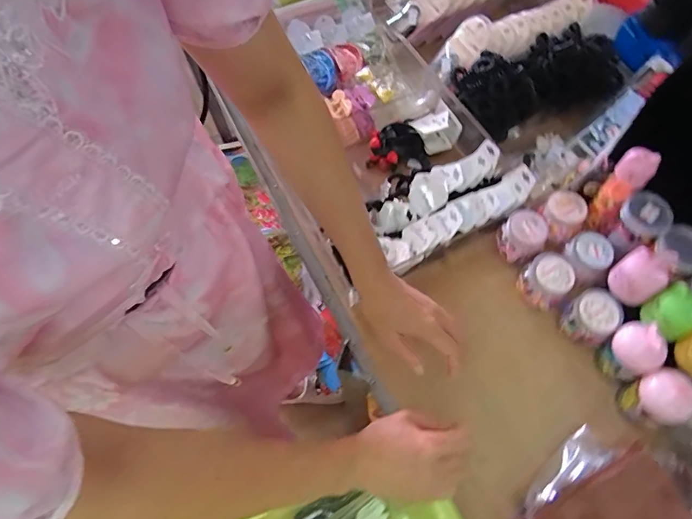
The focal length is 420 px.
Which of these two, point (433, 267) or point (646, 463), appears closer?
point (646, 463)

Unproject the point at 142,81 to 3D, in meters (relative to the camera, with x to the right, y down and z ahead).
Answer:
(-0.101, -0.090, 0.231)

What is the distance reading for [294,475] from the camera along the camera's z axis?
0.332 meters

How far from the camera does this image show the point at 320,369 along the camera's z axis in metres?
1.027

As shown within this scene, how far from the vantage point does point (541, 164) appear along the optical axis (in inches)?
24.42

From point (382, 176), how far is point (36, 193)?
51.3 centimetres

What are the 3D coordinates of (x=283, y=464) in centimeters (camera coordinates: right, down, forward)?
(-4.7, 16.2, 33.7)

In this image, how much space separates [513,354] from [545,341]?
0.044 m

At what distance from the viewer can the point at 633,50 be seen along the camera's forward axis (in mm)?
650

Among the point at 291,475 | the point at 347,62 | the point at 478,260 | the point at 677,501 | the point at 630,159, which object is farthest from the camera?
the point at 347,62

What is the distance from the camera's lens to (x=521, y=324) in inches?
20.49

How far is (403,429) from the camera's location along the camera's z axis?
398 mm

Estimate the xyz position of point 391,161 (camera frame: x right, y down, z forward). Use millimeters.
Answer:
(73, -147, 636)

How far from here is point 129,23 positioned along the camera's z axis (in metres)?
0.213

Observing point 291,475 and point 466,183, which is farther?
point 466,183

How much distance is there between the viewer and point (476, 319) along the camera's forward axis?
535 mm

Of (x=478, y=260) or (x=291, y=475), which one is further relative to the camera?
(x=478, y=260)

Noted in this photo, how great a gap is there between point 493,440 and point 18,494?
423 millimetres

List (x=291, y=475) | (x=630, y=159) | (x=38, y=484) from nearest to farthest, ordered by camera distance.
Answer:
(x=38, y=484), (x=291, y=475), (x=630, y=159)

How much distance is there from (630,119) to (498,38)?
0.246 m

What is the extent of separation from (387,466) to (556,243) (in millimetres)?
369

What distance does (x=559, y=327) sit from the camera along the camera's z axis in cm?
50.4

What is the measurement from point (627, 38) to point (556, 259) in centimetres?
44.6
